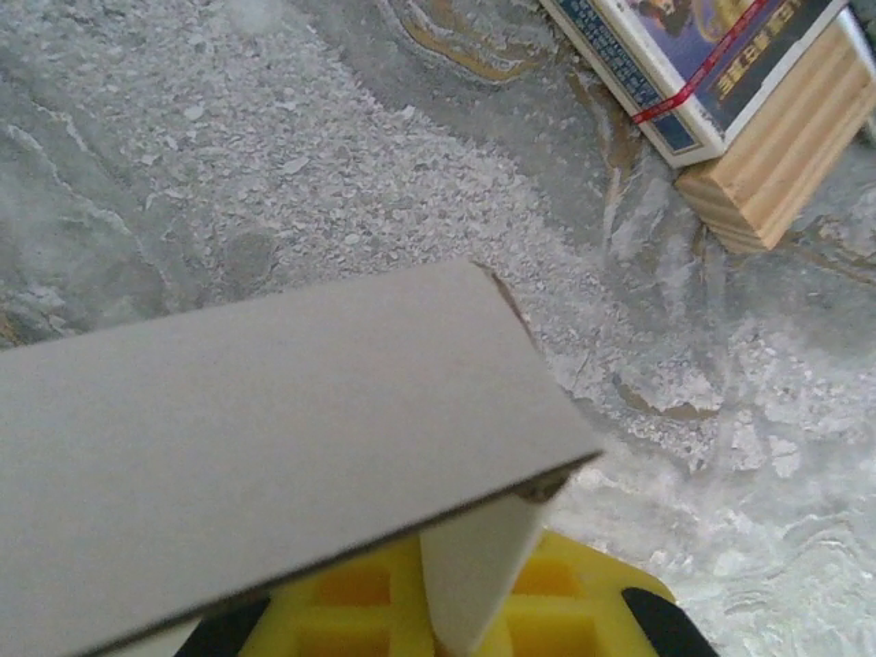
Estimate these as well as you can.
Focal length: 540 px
Input: In standard image coordinates, is the x value of the paper box at pixel (x=691, y=67) less than half the image width?
Output: No
Input: To look directly at the tan block at pixel (x=749, y=192), should a person facing the camera head-on turn right or left?
Output: Left
